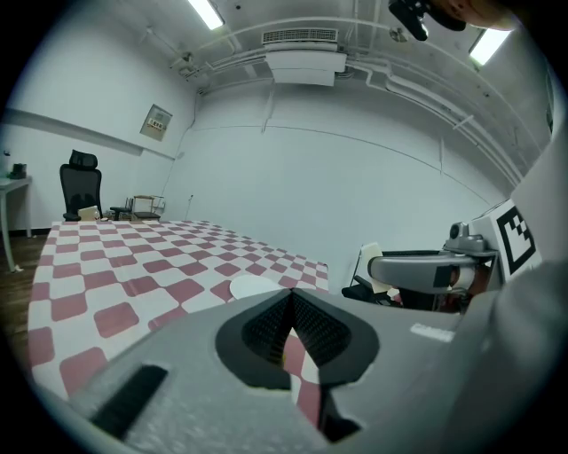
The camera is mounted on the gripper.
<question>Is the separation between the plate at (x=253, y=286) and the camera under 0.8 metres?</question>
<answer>Yep.</answer>
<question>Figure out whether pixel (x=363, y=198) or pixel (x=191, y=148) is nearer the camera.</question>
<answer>Pixel (x=363, y=198).</answer>
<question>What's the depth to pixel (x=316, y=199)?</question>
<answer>Approx. 1.53 metres.</answer>
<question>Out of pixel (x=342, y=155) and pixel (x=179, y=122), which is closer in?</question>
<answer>Pixel (x=342, y=155).</answer>
